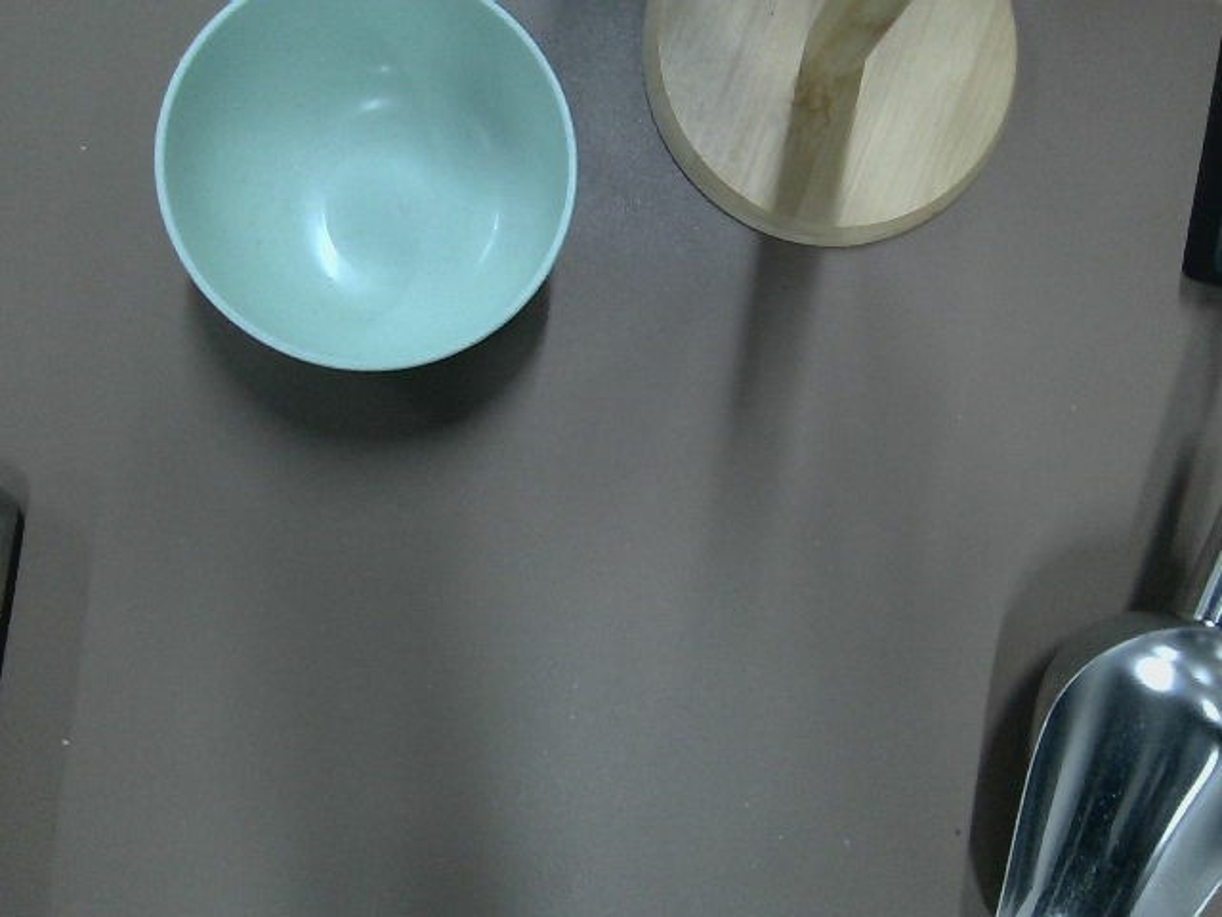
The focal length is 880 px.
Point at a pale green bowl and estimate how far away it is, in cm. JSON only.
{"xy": [367, 157], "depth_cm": 33.0}
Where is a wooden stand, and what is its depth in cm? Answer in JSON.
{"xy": [829, 123], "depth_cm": 34.2}
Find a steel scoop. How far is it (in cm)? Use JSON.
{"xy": [1117, 831], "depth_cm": 33.5}
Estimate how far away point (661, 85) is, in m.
0.339
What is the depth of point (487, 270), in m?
0.319
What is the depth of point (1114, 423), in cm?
35.9
